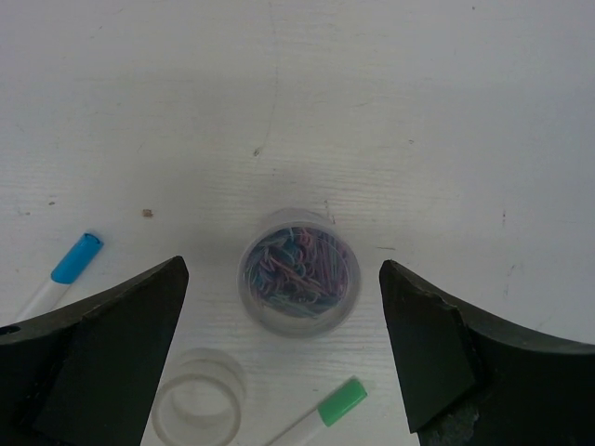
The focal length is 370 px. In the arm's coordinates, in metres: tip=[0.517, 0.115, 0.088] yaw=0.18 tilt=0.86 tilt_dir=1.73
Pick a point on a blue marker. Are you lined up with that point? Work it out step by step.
Blue marker: pixel (42, 302)
Going straight down, the gripper lands at: (283, 260)
Gap right in the picture ≈ -0.142 m
Gap up in the picture ≈ -0.030 m
Picture right, in the arm's axes = (cos(yaw), sin(yaw)) = (cos(0.18), sin(0.18)) = (0.984, 0.179)
Picture up, in the arm's axes = (-sin(yaw), cos(yaw)) = (-0.179, 0.984)
Move = gap right · picture right + gap up · picture up = -0.142 · (0.984, 0.179) + (-0.030) · (-0.179, 0.984) = (-0.134, -0.055) m
Target = tip + move = (0.517, 0.115) + (-0.134, -0.055) = (0.383, 0.060) m
Distance to move = √((-0.134)² + (-0.055)²) = 0.145 m
Lined up (within 0.02 m)? 0.145 ≥ 0.02, so no
